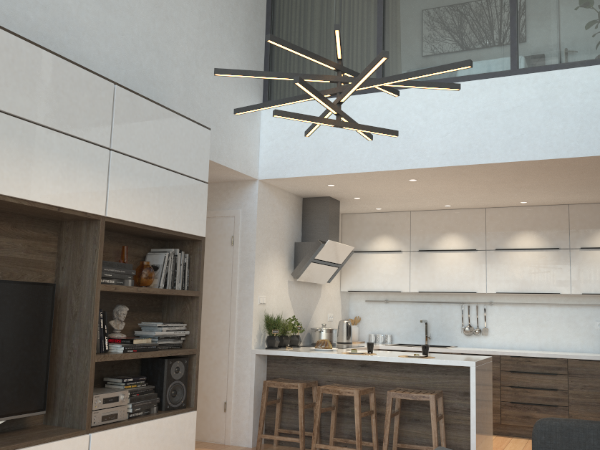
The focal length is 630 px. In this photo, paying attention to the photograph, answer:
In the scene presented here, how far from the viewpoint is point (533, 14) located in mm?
5063

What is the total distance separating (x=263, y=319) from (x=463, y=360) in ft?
6.26

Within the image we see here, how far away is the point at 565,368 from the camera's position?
20.4 ft

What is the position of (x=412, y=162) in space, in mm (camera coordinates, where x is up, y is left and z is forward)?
(523, -936, 5287)

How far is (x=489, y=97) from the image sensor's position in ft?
16.7

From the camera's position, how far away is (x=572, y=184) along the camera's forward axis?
5.68 meters

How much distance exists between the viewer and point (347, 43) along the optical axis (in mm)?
5758

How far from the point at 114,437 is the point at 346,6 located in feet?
13.6

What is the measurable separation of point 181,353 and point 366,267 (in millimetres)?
3680

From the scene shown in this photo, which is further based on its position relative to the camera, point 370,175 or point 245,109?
point 370,175

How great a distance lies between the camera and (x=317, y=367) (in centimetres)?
564

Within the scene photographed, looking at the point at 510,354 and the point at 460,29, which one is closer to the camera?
the point at 460,29

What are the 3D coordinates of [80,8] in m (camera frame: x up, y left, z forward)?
(1.34, 1.35, 3.96)

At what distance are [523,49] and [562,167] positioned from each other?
3.26 feet

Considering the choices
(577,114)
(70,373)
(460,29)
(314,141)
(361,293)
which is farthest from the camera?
(361,293)

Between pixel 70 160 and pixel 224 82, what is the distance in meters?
2.30

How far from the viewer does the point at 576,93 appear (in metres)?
4.79

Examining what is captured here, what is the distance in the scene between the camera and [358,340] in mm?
7788

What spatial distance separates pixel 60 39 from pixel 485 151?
10.5 ft

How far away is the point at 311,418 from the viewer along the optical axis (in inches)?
221

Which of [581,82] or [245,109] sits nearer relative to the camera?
[245,109]

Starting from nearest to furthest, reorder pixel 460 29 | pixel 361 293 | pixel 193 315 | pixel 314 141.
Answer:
pixel 193 315 < pixel 460 29 < pixel 314 141 < pixel 361 293

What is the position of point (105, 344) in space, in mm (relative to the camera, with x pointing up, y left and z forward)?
(-695, 1132, 3723)
